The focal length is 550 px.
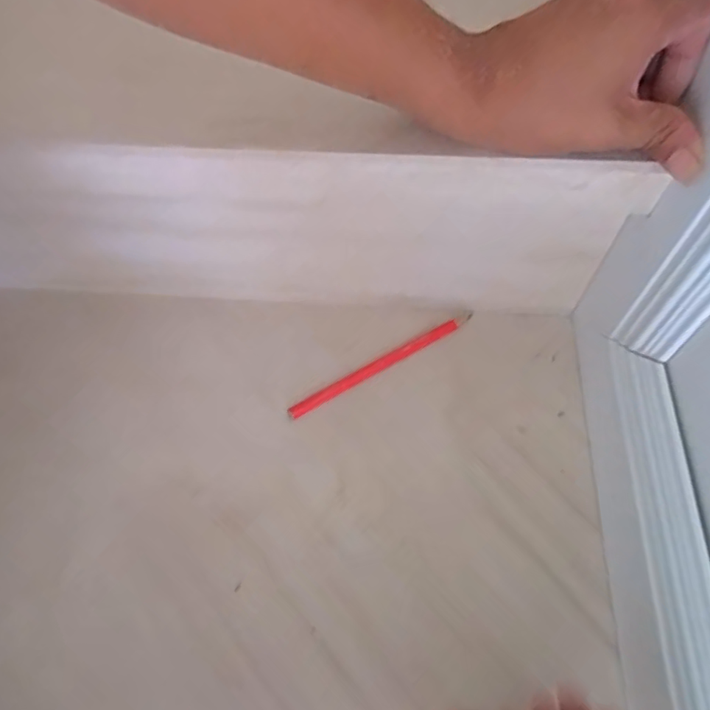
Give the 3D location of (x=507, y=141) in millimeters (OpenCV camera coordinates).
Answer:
(80, -113, 289)

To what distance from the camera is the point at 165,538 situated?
1.260ft

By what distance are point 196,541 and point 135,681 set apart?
3.49 inches

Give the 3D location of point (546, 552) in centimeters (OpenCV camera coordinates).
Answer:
(12.9, 13.3, 36.7)

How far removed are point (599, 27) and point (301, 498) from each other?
1.058ft

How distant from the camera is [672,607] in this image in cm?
28.0

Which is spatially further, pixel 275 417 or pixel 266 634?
pixel 275 417

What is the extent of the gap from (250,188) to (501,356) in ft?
0.78

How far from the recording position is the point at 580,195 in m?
0.32

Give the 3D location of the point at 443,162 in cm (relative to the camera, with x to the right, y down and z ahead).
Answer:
(5.1, -11.1, 31.4)

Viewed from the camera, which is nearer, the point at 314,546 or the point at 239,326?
the point at 314,546

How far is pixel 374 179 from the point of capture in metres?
0.33

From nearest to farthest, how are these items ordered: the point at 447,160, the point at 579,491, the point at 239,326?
the point at 447,160 → the point at 579,491 → the point at 239,326

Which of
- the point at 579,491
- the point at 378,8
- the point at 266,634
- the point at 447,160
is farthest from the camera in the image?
the point at 579,491

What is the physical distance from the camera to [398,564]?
1.204 ft

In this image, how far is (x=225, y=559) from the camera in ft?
1.22

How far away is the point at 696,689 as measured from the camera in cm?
25.9

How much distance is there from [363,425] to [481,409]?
0.302 ft

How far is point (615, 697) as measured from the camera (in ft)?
1.06

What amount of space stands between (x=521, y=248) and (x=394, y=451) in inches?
6.65

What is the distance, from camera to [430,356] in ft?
1.45

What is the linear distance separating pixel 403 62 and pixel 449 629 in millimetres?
327

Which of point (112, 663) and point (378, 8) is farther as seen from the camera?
point (112, 663)
